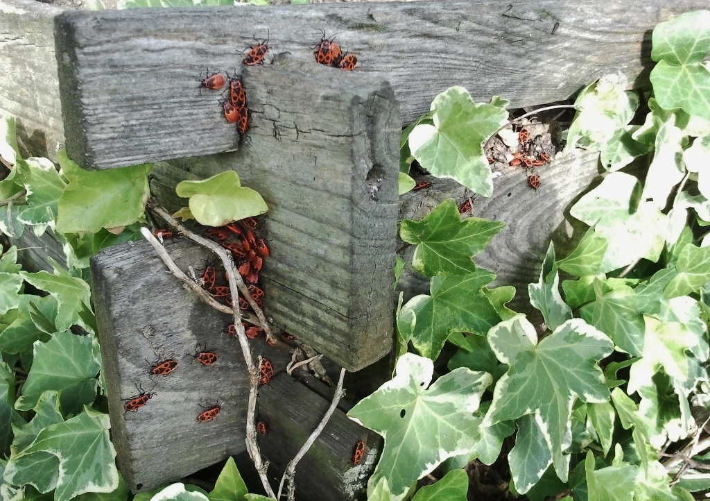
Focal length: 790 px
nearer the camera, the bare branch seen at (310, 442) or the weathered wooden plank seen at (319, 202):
the weathered wooden plank
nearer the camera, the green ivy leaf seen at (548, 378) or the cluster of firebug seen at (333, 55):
the cluster of firebug
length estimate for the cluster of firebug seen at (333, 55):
0.016 meters
